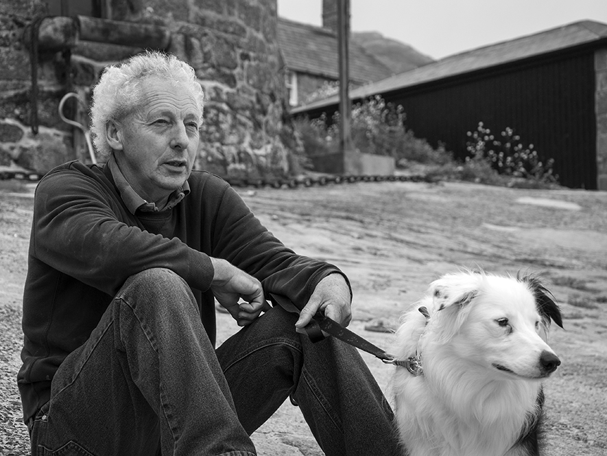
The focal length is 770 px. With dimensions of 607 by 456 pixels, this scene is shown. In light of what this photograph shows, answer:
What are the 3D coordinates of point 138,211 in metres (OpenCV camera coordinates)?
(-0.57, -0.06, 2.62)

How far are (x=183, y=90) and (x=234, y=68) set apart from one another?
780 cm

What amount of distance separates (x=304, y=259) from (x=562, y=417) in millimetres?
1550

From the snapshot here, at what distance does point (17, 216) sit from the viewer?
6205mm

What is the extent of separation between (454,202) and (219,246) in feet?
25.3

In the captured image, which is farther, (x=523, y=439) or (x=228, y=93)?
(x=228, y=93)

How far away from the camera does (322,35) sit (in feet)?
93.7

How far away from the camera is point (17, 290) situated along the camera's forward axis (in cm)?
442

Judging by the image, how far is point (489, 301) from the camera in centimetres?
240

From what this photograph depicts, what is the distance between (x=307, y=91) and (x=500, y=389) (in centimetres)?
2348

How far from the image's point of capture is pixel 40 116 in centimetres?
881

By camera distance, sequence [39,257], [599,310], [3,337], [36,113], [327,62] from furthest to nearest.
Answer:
[327,62] → [36,113] → [599,310] → [3,337] → [39,257]

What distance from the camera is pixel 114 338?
2130 millimetres

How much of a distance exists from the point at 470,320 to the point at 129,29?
7644mm

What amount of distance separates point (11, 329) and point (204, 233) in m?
1.52

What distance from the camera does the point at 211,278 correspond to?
2363mm

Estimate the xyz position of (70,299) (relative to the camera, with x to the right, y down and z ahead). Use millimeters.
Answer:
(-714, 220, 2347)

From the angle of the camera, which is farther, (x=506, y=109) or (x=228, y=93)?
(x=506, y=109)

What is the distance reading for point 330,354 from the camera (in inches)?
98.0

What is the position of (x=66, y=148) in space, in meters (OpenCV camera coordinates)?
(-2.76, -0.92, 8.92)

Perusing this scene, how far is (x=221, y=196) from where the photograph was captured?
279cm

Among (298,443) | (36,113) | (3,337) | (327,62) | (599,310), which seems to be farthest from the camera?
(327,62)
